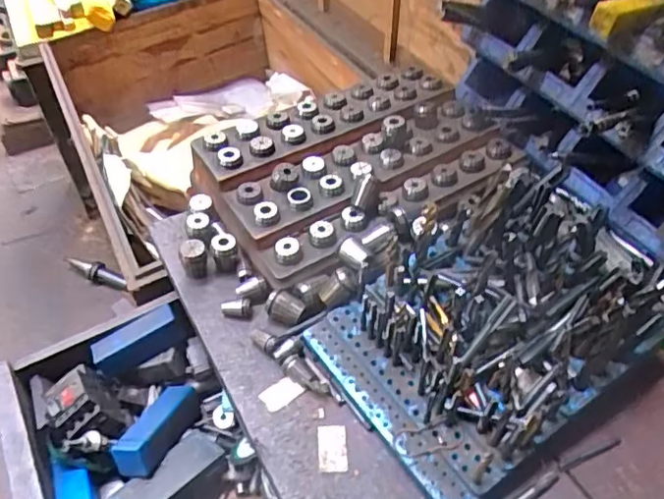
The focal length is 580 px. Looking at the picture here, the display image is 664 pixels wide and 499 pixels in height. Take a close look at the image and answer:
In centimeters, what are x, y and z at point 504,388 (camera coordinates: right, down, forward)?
(15.6, 12.6, 52.6)

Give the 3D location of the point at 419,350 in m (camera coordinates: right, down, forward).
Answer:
(0.085, 0.097, 0.560)

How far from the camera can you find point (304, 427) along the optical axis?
0.558m

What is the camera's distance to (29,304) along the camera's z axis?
5.248ft

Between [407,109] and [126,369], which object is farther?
[407,109]

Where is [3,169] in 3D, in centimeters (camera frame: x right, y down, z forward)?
(-108.5, -26.4, 191.9)

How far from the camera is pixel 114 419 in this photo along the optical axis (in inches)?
25.45

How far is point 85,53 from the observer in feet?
4.616

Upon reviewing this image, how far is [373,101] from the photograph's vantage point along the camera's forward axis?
2.564 ft

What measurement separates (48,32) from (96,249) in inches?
23.93

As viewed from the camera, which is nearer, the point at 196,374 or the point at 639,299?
the point at 639,299

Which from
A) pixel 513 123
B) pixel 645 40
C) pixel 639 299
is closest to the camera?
pixel 639 299

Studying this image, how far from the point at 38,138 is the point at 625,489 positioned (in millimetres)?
1932

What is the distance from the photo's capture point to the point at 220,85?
157.5cm

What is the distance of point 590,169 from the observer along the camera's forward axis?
29.94 inches

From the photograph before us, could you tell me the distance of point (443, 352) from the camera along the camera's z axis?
1.816 ft

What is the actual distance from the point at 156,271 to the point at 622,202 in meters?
0.623

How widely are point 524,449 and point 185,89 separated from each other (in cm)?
133.5

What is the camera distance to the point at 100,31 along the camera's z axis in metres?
1.356

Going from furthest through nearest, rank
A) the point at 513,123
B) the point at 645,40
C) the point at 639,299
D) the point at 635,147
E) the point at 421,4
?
the point at 421,4 > the point at 513,123 > the point at 635,147 > the point at 645,40 > the point at 639,299

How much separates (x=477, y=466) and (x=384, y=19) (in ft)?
2.912

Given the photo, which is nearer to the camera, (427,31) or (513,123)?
(513,123)

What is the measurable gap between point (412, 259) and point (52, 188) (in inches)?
61.40
